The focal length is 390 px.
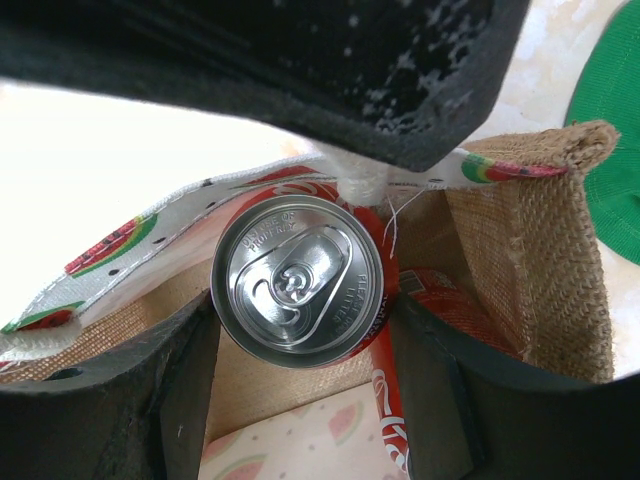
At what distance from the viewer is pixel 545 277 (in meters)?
0.099

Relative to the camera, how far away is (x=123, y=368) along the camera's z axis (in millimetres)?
78

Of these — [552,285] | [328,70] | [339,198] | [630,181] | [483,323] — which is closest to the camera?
[328,70]

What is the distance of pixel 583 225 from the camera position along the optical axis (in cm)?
8.3

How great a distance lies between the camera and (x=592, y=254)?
0.083m

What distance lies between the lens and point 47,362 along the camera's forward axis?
0.161 m

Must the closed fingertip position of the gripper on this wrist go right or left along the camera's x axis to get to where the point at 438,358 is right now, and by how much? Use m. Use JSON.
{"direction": "right", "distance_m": 0.031}

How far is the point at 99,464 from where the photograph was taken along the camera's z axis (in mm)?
63

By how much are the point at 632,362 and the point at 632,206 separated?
0.106m

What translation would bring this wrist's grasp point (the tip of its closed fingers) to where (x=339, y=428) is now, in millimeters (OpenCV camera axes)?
(15, 89, 82)

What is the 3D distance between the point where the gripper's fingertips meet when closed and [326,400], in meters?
0.138

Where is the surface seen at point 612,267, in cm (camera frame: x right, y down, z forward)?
(17.9, 1.5, 23.7)

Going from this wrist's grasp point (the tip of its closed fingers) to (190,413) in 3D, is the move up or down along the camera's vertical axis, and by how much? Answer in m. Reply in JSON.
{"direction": "down", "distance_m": 0.025}

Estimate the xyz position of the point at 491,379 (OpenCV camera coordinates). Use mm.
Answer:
(31, 25, 70)

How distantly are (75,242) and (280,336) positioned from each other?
0.205 meters

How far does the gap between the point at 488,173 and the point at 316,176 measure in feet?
0.158

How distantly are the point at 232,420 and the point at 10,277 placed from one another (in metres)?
0.183

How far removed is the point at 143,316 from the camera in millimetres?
239

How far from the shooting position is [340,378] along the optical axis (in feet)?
0.852

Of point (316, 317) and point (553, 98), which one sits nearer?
point (316, 317)

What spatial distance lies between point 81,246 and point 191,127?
11.1 cm

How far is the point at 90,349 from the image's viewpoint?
187 mm

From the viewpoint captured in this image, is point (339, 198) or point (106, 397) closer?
point (106, 397)

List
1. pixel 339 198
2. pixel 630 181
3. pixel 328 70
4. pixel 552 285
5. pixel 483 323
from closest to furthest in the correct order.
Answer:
pixel 328 70, pixel 552 285, pixel 339 198, pixel 483 323, pixel 630 181

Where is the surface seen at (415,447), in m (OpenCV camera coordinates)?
(0.028, 0.059, 0.113)
